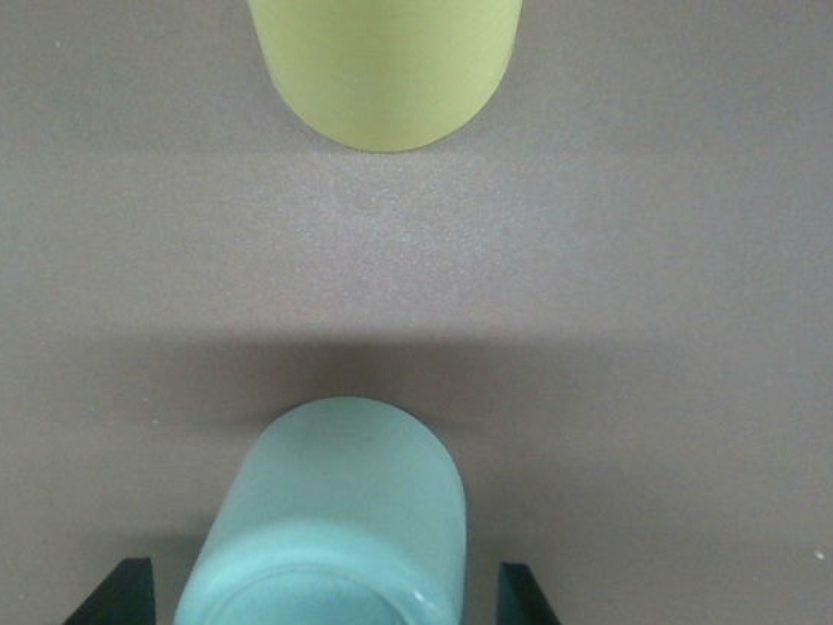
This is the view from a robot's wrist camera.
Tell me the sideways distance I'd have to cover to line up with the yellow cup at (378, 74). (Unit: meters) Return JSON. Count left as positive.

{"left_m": -0.012}

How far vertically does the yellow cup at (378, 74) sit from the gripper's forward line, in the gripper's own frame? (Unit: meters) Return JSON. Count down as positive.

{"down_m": -0.128}

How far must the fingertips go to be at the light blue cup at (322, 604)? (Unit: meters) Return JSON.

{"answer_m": 0.060}

